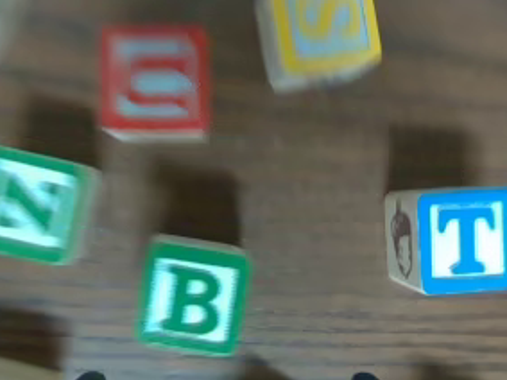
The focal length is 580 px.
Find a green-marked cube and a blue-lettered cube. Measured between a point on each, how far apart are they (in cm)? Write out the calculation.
Green-marked cube: at (199, 271), depth ~ 16.9 cm
Blue-lettered cube: at (450, 226), depth ~ 17.4 cm
Offset in the image plane ~ 7.6 cm
Depth offset = 17.4 - 16.9 = 0.5 cm
Total distance = sqrt(offset in the image plane**2 + depth offset**2) = sqrt(7.6**2 + 0.5**2) = 7.6 cm
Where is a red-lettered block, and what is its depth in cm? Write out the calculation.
Pixel: (154, 56)
Edges: (154, 27), (154, 138)
Apparent size = 138 - 27 = 111 px
Real size ~ 3.2 cm
Distance = focal length * real size / apparent size = 580 * 3.2 / 111 = 16.7 cm
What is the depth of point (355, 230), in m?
0.20
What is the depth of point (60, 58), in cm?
19.5
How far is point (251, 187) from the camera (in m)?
0.20
